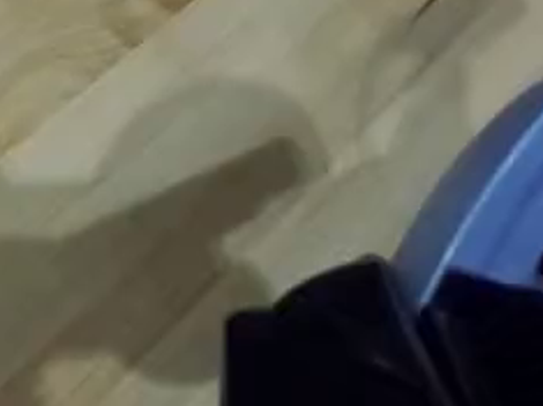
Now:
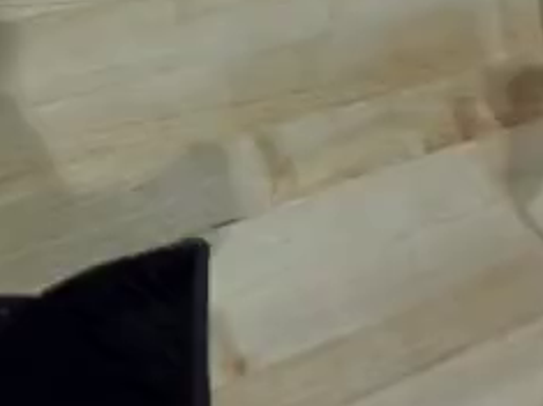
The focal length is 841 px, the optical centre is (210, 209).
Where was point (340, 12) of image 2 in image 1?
out of view
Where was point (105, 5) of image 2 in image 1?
out of view
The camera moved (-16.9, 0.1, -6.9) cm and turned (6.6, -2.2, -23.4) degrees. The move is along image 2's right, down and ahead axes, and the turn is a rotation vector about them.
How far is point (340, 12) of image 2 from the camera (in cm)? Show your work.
Same point in image 1: out of view, so can't triangulate
Estimated depth ≈ 52.3 cm
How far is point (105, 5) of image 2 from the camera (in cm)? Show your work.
Same point in image 1: out of view, so can't triangulate
Estimated depth ≈ 46.1 cm
